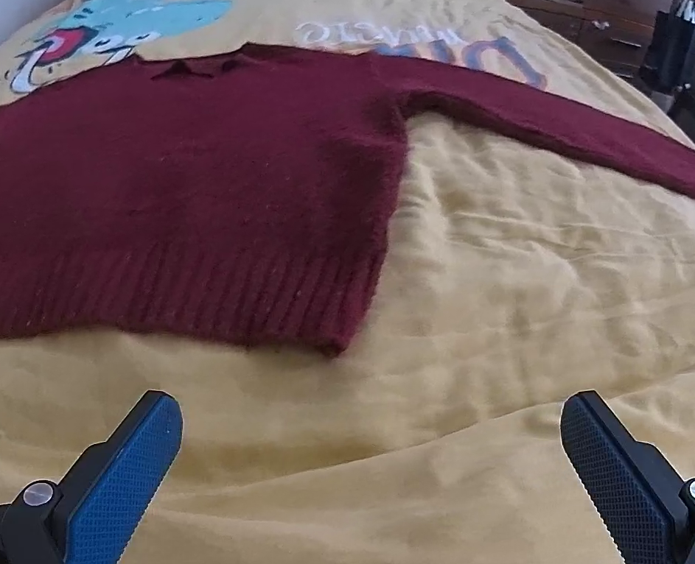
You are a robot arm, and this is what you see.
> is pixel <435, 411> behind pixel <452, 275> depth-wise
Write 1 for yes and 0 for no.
0
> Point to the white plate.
I can't answer that: there isn't a white plate in the photo.
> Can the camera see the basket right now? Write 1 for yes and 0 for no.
0
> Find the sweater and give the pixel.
<162, 199>
